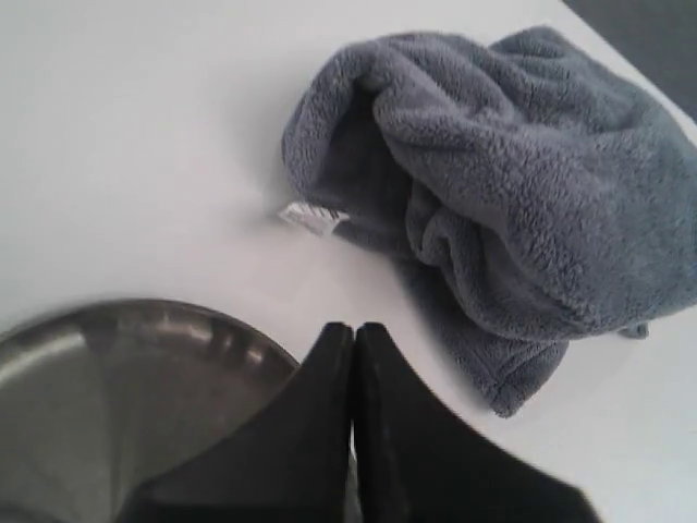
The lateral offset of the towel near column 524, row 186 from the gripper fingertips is 8 centimetres to the right.
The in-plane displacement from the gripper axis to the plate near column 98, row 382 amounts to 14 centimetres to the left and 11 centimetres down.
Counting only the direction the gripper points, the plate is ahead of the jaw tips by 16 centimetres.
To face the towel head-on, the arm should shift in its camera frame up.
